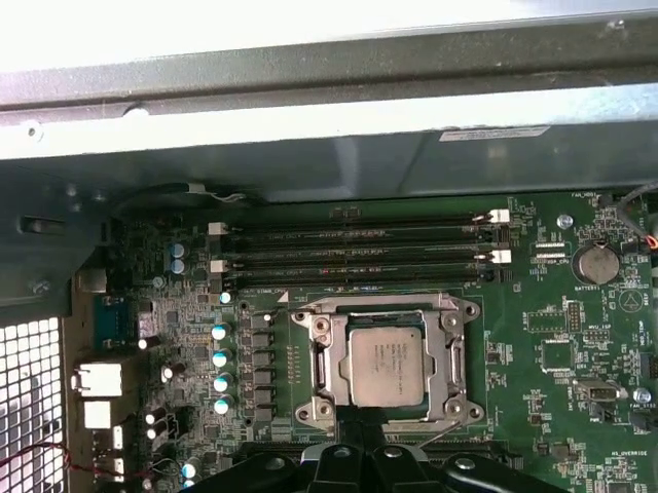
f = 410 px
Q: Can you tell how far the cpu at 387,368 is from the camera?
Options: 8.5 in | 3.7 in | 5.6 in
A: 8.5 in
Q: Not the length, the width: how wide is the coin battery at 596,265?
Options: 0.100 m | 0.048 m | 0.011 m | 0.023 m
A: 0.023 m
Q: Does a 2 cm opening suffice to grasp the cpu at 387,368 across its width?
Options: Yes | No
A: No
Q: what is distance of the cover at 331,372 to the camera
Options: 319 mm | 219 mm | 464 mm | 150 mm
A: 219 mm
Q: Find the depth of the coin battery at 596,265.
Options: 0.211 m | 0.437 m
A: 0.211 m
